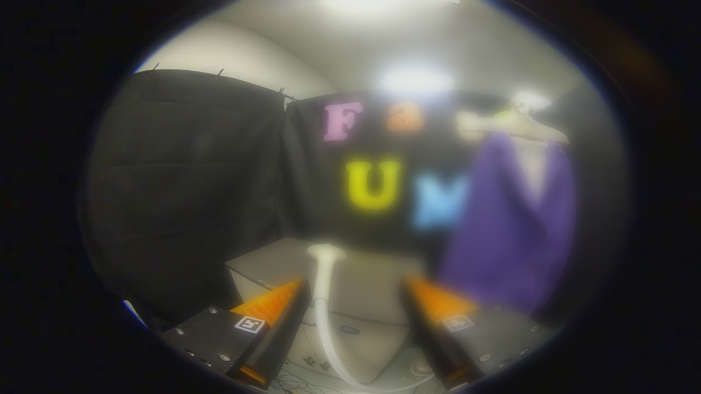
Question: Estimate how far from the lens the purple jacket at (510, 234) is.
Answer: 0.314 metres

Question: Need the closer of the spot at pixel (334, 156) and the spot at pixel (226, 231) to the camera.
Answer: the spot at pixel (226, 231)

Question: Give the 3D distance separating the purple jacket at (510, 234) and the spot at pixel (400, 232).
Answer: 0.692 metres

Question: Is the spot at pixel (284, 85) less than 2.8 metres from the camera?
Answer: yes

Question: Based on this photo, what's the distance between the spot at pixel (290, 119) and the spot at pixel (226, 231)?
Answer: 0.945 metres

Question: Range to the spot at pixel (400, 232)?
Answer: 0.985 metres

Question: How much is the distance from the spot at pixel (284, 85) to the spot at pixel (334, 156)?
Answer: 1.134 metres

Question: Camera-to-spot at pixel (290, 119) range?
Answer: 1.182 metres

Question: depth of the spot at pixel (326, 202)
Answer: 1.081 metres

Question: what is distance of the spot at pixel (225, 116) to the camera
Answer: 0.800 metres

